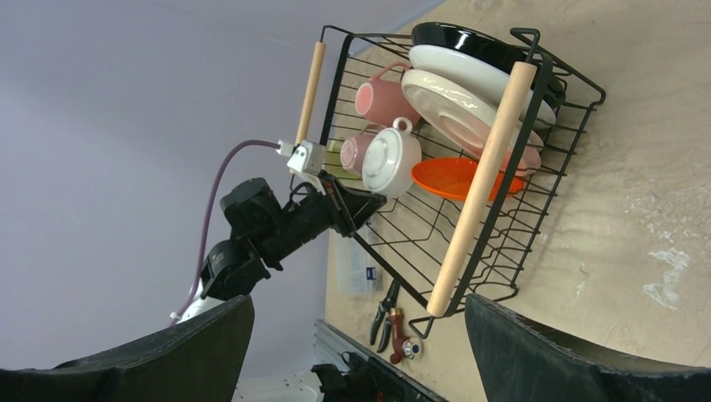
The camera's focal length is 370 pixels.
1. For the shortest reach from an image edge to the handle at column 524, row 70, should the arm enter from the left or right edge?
right
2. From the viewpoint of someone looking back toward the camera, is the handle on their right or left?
left
